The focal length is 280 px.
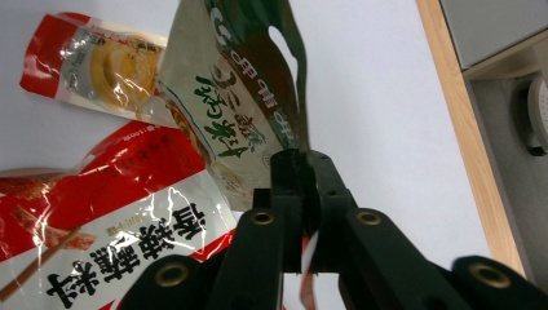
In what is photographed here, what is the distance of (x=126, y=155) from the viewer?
0.21 metres

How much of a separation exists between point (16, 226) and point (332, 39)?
1.115 feet

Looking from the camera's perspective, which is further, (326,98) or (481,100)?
(481,100)

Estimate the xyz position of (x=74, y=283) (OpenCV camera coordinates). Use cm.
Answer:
(-13.6, 8.8, 19.0)

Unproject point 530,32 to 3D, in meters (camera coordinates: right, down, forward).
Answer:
(0.993, -0.470, 1.080)

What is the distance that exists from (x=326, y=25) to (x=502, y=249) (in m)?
0.40

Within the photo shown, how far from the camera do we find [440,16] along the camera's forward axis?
1.503ft

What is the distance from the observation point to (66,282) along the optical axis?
0.617ft

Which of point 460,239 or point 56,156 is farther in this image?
point 460,239

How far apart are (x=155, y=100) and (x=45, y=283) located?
0.15 metres

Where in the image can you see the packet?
(238, 109)

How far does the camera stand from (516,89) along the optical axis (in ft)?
5.10

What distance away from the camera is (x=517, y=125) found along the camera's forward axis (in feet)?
4.88

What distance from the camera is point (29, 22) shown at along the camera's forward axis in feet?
0.73

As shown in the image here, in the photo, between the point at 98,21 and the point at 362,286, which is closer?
the point at 362,286

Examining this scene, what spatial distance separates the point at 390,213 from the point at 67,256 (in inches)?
11.78

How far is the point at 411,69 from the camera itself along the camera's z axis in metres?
0.38

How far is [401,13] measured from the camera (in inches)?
15.56
